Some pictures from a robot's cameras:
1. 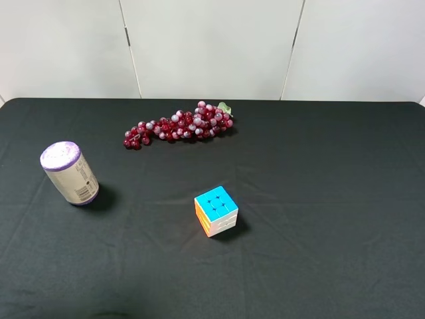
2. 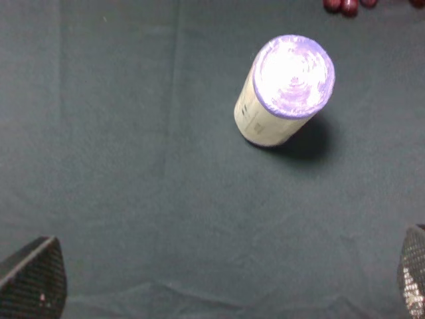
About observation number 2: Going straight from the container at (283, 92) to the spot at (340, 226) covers 0.17 metres.
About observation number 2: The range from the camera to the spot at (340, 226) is 0.40 metres.
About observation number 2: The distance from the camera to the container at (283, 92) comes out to 0.30 metres.
